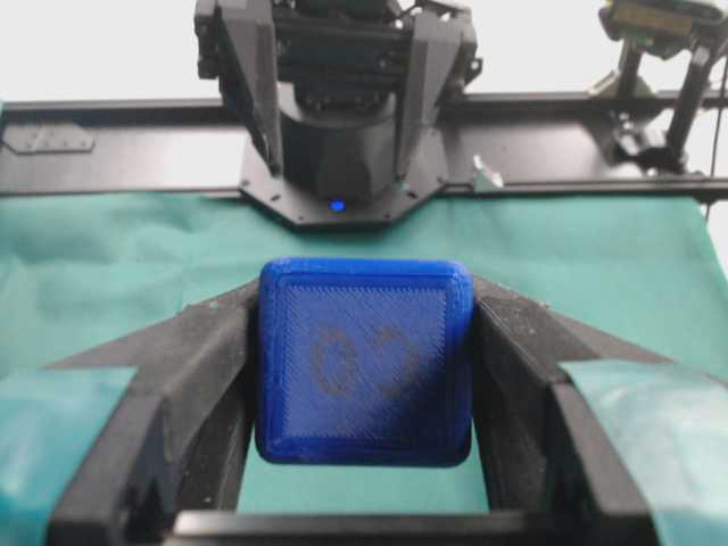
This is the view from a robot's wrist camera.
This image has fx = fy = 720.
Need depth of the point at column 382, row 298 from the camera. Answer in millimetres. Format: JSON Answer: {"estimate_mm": 146}
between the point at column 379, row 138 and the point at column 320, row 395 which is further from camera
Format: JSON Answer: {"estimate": "point at column 379, row 138"}
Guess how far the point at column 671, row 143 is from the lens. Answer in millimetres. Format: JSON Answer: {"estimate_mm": 767}
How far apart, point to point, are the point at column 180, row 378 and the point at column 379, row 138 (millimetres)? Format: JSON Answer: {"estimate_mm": 563}
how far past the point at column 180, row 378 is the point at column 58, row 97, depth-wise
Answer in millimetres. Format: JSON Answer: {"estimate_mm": 764}
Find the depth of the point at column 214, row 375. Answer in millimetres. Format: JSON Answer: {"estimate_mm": 126}
